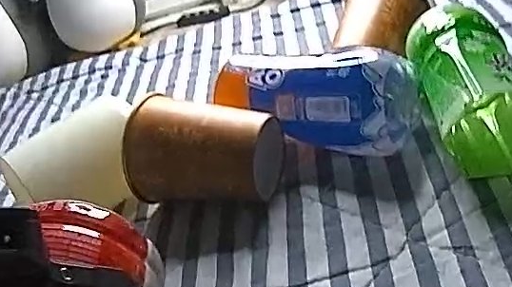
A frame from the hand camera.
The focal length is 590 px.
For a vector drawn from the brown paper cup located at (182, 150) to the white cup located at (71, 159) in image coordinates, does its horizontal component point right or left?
Left.
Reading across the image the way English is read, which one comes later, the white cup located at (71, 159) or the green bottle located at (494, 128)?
The green bottle.
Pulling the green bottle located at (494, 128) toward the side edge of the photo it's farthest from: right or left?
Left.
